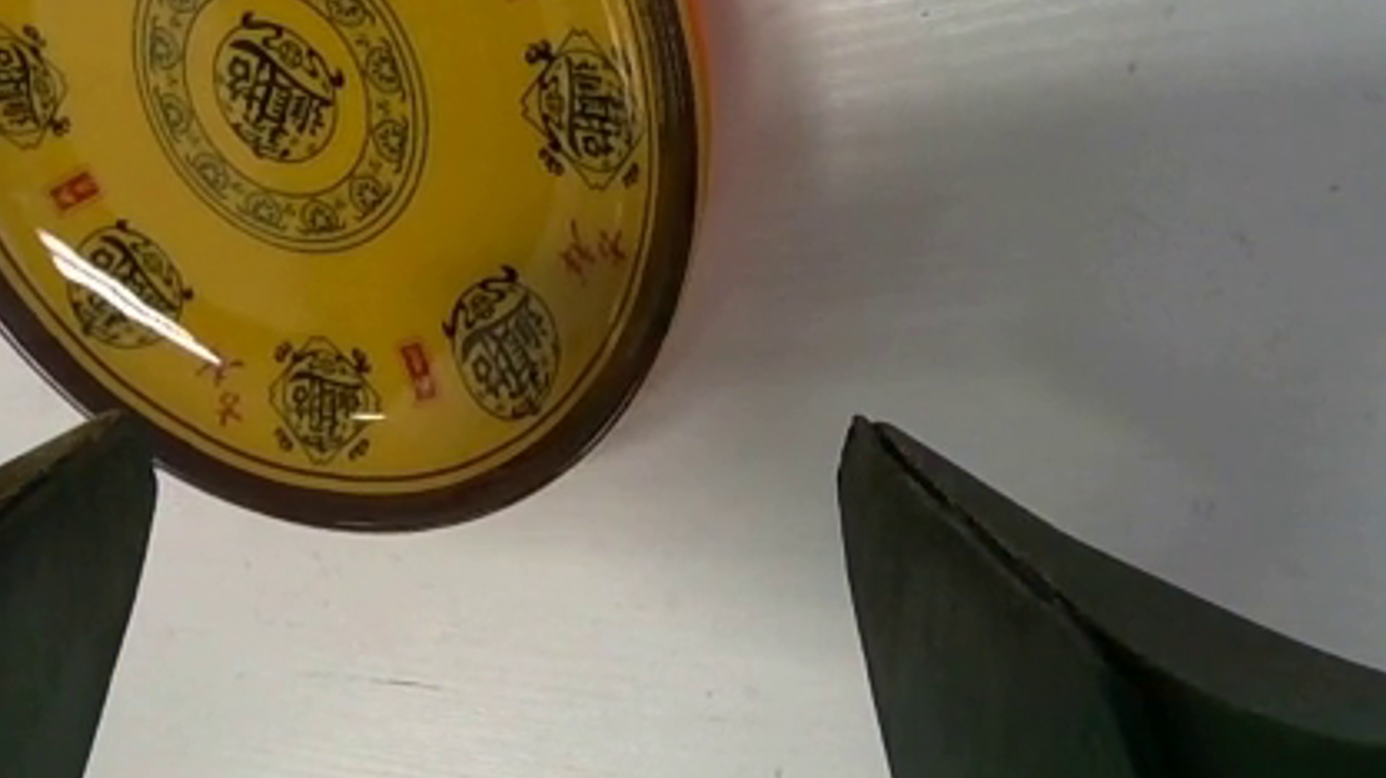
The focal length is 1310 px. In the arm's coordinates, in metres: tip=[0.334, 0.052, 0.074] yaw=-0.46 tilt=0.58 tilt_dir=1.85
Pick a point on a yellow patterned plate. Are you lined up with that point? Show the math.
Yellow patterned plate: pixel (270, 18)
Going straight down, the gripper lands at: (624, 297)
Offset right in the image ≈ -0.063 m
Offset up in the image ≈ 0.030 m
Image right, in the arm's axes = (cos(yaw), sin(yaw)) = (cos(-0.46), sin(-0.46)) = (0.896, -0.444)
Image up, in the arm's axes = (-sin(yaw), cos(yaw)) = (0.444, 0.896)
Move = offset right × image right + offset up × image up = -0.063 × (0.896, -0.444) + 0.030 × (0.444, 0.896) = (-0.043, 0.055) m
Target = tip + move = (0.334, 0.052) + (-0.043, 0.055) = (0.291, 0.107) m
Distance to move = √((-0.043)² + 0.055²) = 0.070 m
Lined up (within 0.02 m)? 0.070 ≥ 0.02, so no
